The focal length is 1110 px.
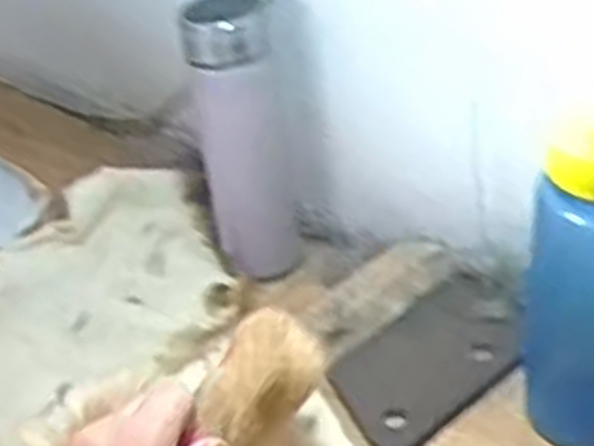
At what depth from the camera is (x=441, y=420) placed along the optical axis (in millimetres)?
702

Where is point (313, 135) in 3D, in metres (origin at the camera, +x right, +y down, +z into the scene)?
(0.014, -0.073, 0.929)

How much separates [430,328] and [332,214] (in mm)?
226

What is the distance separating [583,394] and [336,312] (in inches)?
8.16

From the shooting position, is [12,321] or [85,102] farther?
[85,102]

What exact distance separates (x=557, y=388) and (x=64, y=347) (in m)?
0.383

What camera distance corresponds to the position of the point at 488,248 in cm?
79.1

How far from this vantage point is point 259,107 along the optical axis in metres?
0.889

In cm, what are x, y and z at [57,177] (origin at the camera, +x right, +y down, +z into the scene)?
(-25.2, -4.8, 118.5)

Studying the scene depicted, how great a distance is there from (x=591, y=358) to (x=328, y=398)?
173mm

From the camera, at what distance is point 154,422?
0.514 metres

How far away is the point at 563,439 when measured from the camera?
67.8 cm

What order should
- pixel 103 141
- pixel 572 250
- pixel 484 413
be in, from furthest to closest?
pixel 103 141
pixel 484 413
pixel 572 250

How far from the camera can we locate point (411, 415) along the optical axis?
0.706 m

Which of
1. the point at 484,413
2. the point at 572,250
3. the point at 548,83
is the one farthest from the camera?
the point at 548,83

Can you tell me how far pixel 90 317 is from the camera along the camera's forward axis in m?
0.884

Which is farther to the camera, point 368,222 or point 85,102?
point 85,102

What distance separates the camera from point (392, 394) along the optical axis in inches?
28.33

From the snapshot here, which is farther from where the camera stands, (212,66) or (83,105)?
(83,105)

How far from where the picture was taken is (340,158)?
94.1cm

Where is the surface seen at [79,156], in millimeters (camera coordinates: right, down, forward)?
(-229, -70, 1184)

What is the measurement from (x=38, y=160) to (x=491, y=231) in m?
0.556

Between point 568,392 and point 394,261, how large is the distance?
223 mm
